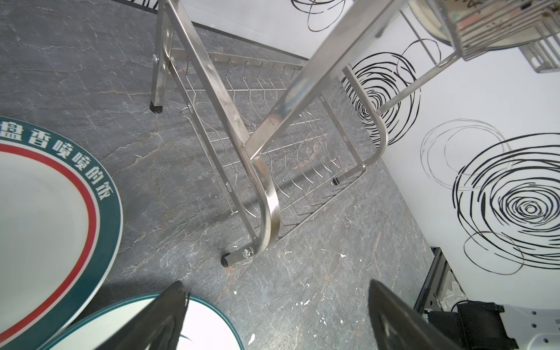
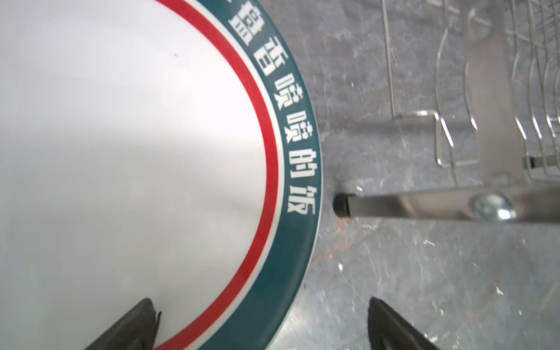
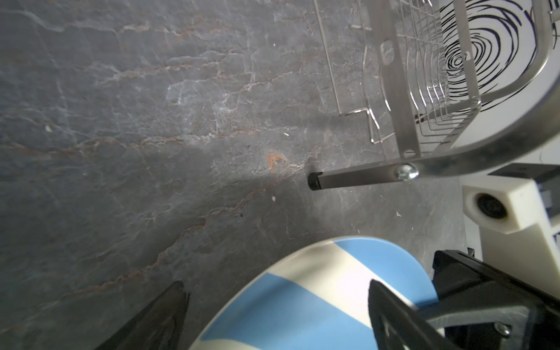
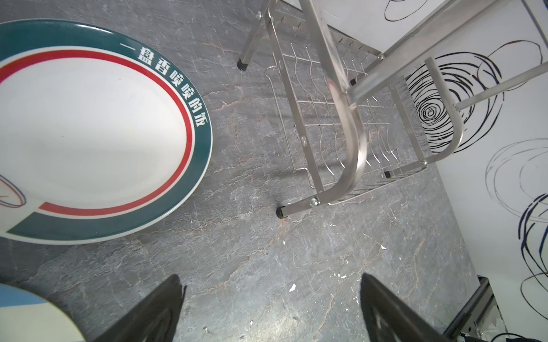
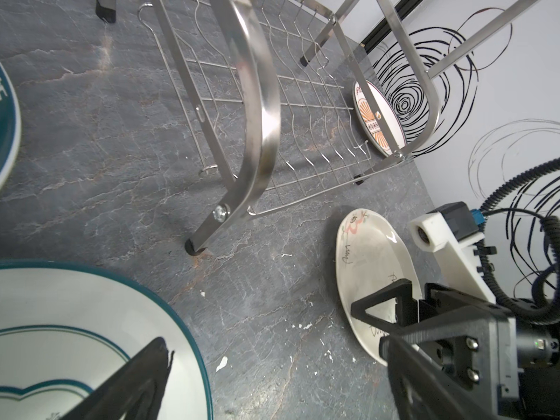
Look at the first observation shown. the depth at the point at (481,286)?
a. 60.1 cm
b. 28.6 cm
a
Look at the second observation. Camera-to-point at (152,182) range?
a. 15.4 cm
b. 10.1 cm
b
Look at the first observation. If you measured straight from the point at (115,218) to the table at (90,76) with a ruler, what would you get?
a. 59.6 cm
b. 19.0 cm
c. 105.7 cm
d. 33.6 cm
b
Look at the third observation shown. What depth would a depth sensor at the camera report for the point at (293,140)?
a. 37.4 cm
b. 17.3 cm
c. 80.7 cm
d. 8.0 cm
b
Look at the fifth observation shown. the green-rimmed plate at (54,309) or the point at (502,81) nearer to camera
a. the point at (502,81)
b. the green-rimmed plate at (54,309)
b
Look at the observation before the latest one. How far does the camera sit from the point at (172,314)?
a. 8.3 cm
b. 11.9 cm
a
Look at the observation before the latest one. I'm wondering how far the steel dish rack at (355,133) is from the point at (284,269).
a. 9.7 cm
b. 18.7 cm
b
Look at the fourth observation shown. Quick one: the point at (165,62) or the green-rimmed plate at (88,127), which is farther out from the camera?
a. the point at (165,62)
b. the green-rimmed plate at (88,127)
a
